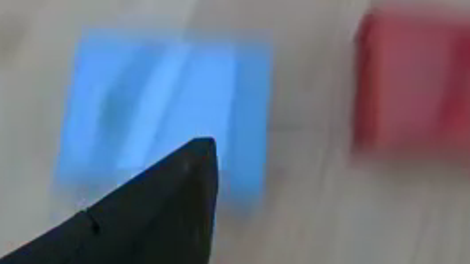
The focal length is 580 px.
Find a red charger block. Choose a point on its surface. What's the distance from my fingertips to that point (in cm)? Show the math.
Where the fingertips would meet: at (345, 156), depth ≈ 11.0 cm
Red charger block: at (451, 75), depth ≈ 17.2 cm
Forward = object depth − fingertip depth = 17.2 − 11.0 = 6.2 cm
Right of the fingertips ≈ 3.8 cm
Down from the fingertips ≈ -1.3 cm
Straight-line distance = √(forward² + right² + down²) = √(6.2² + 3.8² + (-1.3)²) = 7.4 cm
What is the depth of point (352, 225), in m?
0.181
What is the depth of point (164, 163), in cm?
9.3
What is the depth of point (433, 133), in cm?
16.6
